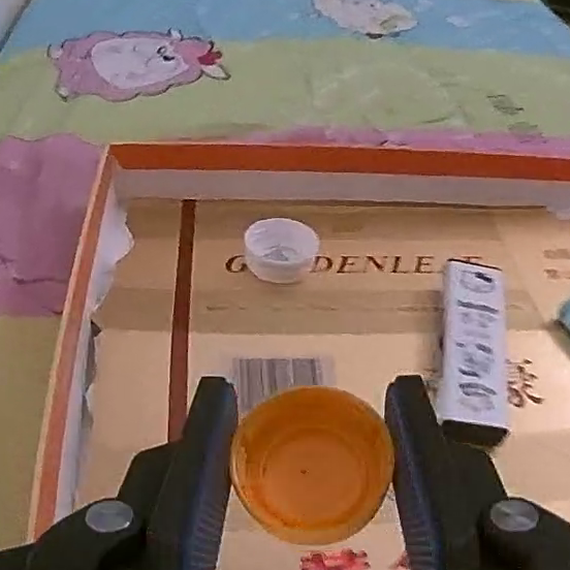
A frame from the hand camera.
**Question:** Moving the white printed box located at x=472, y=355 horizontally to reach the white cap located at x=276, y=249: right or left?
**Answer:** Left

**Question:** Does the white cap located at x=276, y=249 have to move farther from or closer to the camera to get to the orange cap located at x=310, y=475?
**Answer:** Closer

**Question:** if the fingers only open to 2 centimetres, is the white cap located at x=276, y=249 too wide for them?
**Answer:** Yep

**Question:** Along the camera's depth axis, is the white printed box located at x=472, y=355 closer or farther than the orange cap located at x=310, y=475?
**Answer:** Farther

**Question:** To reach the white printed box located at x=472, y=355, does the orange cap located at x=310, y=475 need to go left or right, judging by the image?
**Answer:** Right

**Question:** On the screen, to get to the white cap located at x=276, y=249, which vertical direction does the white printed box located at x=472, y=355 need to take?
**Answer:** Up

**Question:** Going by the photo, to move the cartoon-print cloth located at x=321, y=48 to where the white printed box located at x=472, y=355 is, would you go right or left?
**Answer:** Right

